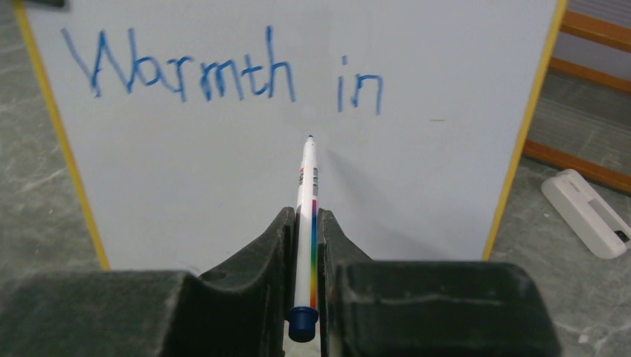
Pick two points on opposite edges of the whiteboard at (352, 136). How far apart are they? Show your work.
True size ≈ 34.3 cm
Endpoints: (59, 136), (524, 136)
Apparent size = 524 − 59 = 465 px
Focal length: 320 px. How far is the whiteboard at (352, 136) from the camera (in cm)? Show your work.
Depth = focal length × true size ÷ apparent size = 320 × 34.3 ÷ 465 = 23.6 cm
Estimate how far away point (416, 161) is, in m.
0.249
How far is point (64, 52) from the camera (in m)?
0.210
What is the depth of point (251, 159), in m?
0.245
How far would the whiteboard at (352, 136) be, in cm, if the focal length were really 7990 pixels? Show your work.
Depth = focal length × true size ÷ apparent size = 7990 × 34.3 ÷ 465 = 589.4 cm
